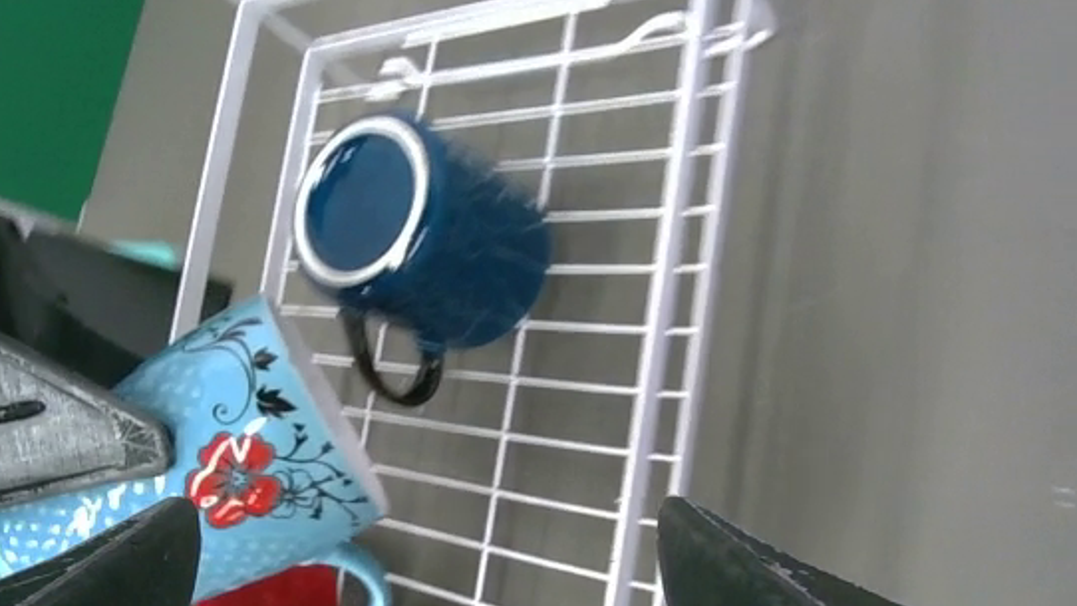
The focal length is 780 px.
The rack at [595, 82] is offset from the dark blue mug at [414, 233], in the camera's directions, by 0.091 meters right, 0.106 meters up and 0.113 meters forward.
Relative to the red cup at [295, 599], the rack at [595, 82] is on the right in the image.
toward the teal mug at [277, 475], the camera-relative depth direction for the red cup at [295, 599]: closer
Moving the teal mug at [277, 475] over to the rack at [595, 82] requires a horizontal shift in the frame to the right.
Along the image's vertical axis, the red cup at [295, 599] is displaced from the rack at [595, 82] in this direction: down.
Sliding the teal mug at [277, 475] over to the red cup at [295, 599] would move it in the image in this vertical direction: down.
